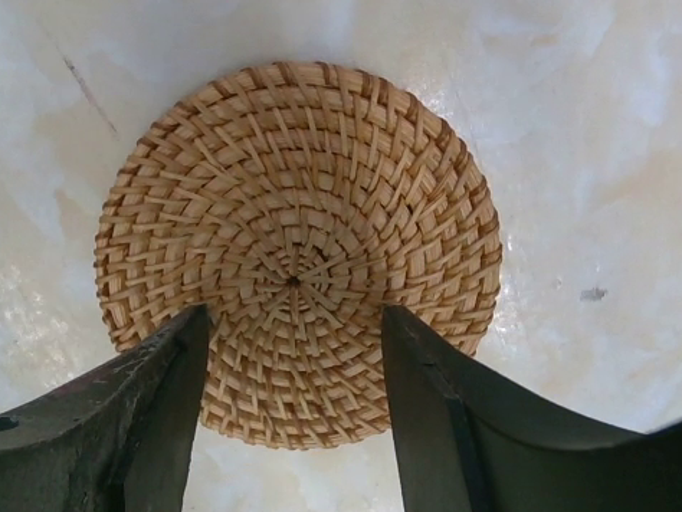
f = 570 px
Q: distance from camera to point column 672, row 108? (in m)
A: 0.147 m
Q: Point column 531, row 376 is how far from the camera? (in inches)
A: 6.6 in
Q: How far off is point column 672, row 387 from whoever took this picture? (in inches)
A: 6.8 in
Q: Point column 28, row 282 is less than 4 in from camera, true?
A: no
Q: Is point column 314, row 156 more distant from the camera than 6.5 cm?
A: yes
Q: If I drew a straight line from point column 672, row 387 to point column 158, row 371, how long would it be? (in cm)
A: 15.1 cm
